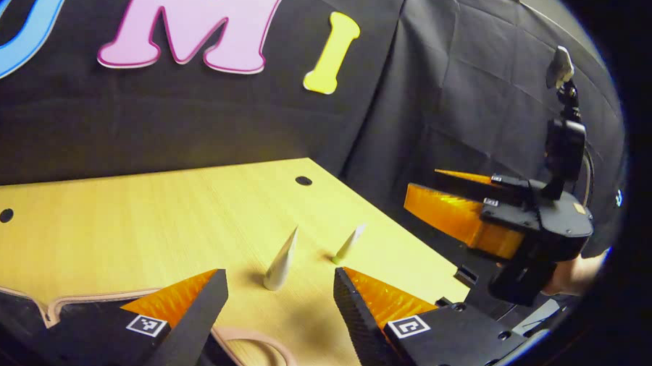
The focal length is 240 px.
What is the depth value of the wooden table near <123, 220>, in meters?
Approximately 0.334 meters.
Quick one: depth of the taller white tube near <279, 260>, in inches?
Estimated at 12.7 inches.
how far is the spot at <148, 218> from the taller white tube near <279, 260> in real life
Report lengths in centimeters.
About 30.5 centimeters, straight-line.
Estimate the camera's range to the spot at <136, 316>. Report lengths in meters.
The spot at <136, 316> sits about 0.057 meters away.
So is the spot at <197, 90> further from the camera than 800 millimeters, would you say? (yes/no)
No
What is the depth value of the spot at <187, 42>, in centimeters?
Roughly 29.2 centimeters from the viewpoint.
